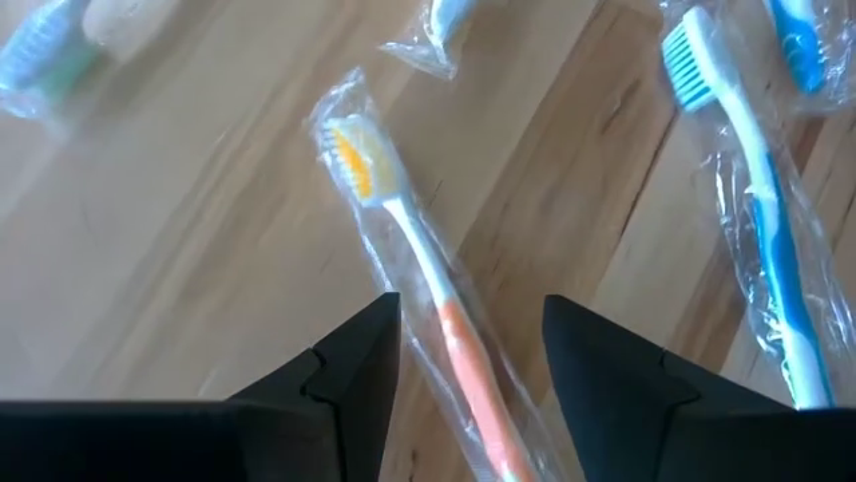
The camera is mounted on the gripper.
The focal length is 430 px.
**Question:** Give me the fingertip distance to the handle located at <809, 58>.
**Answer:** I estimate 14.9 centimeters.

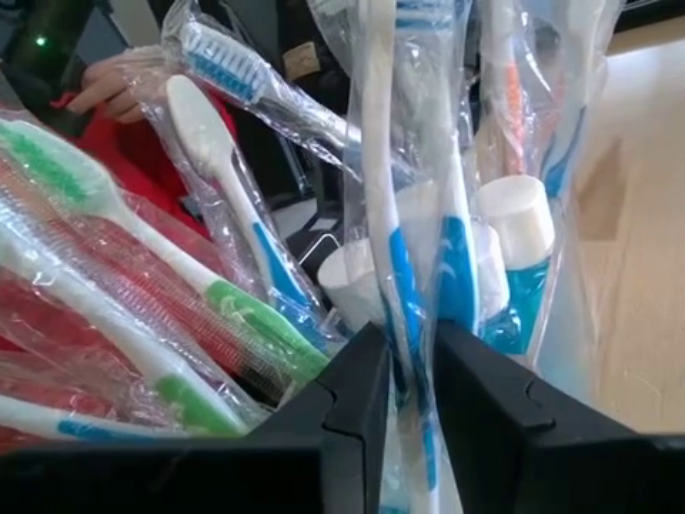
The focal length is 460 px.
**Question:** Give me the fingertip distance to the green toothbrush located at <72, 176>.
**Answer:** I estimate 8.5 centimeters.

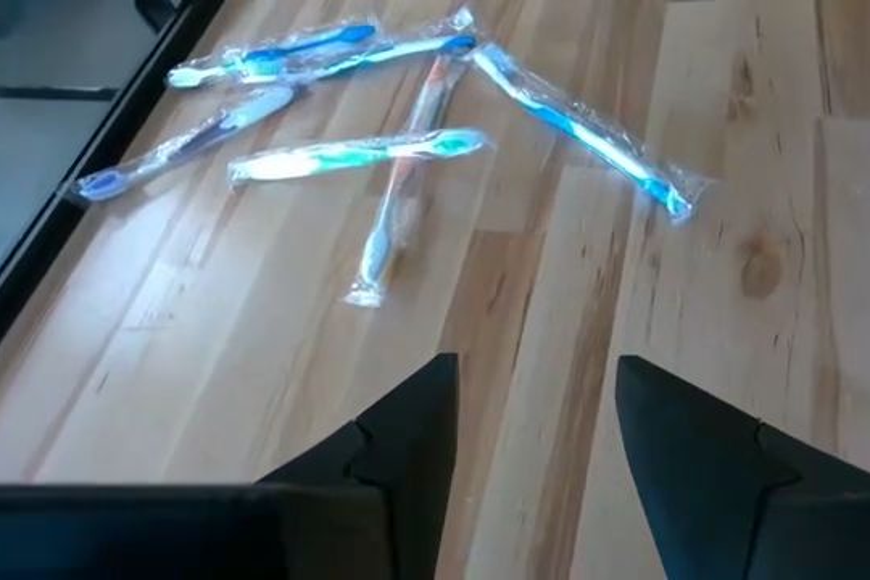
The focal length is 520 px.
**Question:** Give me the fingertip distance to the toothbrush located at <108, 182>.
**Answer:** I estimate 42.4 centimeters.

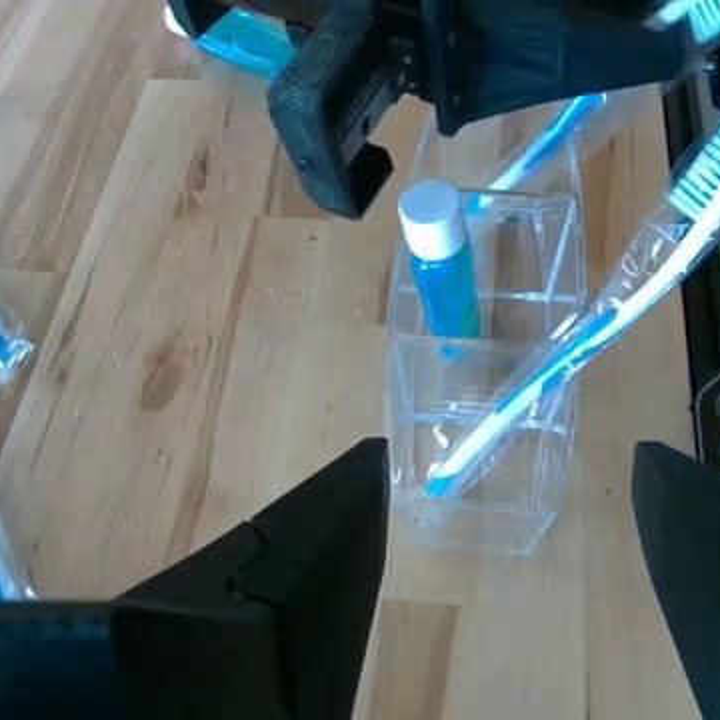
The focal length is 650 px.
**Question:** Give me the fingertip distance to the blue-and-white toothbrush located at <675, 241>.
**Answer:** I estimate 11.3 centimeters.

